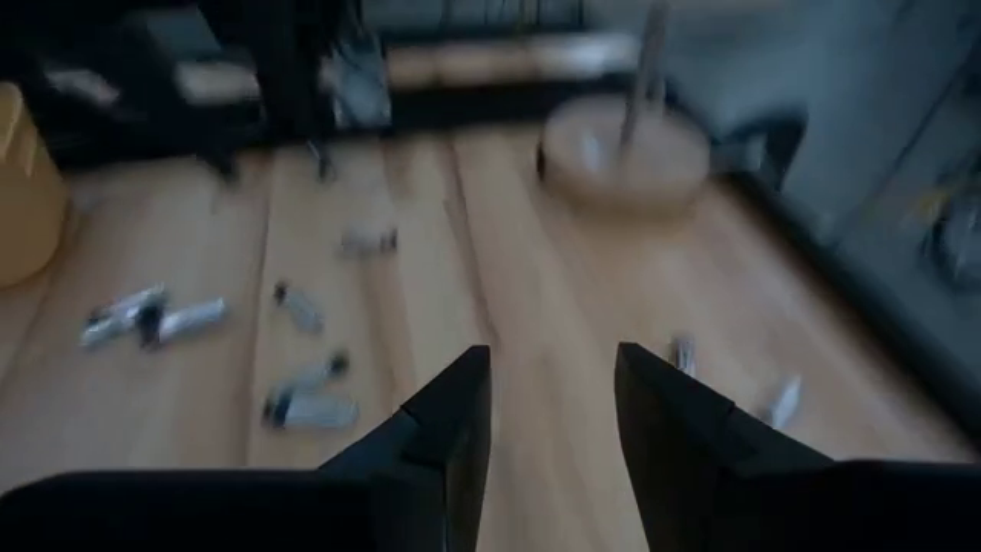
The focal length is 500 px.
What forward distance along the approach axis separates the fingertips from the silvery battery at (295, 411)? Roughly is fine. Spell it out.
One hundred thirty-four millimetres.
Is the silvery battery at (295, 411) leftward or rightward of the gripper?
Left.
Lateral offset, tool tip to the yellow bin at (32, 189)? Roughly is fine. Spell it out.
Left three hundred sixteen millimetres.
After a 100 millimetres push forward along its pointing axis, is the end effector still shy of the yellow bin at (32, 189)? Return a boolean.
True
